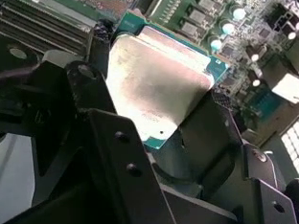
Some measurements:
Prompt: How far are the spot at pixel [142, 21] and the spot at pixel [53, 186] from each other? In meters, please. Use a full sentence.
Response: Taking depth into account, the spot at pixel [142, 21] and the spot at pixel [53, 186] are 0.066 meters apart.

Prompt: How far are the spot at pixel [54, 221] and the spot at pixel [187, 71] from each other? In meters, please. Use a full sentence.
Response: Taking depth into account, the spot at pixel [54, 221] and the spot at pixel [187, 71] are 0.087 meters apart.

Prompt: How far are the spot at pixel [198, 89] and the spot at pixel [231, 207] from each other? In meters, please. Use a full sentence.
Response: Taking depth into account, the spot at pixel [198, 89] and the spot at pixel [231, 207] are 0.055 meters apart.

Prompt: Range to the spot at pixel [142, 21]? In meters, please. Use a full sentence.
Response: The distance between the lens and the spot at pixel [142, 21] is 0.132 meters.

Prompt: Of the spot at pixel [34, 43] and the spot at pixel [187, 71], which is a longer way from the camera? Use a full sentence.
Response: Of the spot at pixel [34, 43] and the spot at pixel [187, 71], the more distant from the viewpoint is the spot at pixel [34, 43].

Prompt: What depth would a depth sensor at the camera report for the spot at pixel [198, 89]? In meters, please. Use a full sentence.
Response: The camera is separated from the spot at pixel [198, 89] by 0.148 meters.

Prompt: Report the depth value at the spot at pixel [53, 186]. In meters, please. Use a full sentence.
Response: Looking through the camera, the spot at pixel [53, 186] is about 0.098 meters away.

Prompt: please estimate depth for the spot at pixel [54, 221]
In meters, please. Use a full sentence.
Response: Measured from the camera, the spot at pixel [54, 221] is 0.070 meters away.

